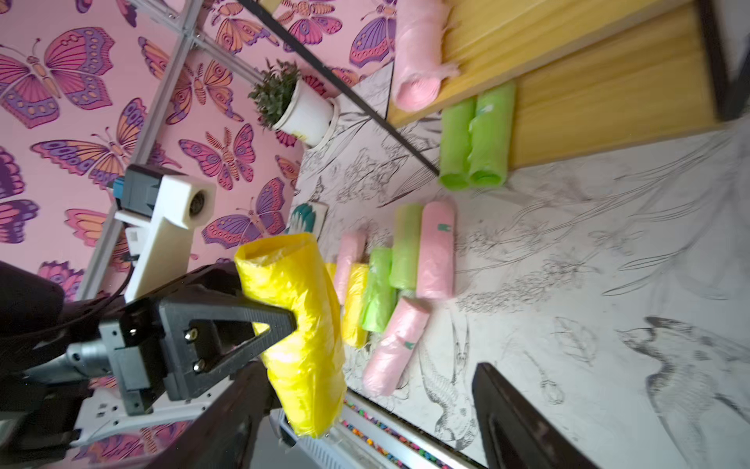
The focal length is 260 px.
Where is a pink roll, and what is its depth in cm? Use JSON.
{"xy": [389, 360], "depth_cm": 39.0}
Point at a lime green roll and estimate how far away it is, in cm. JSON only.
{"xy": [379, 294], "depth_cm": 44.2}
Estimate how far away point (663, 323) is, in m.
0.246
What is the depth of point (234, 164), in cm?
81.2
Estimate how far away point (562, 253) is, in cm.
31.6
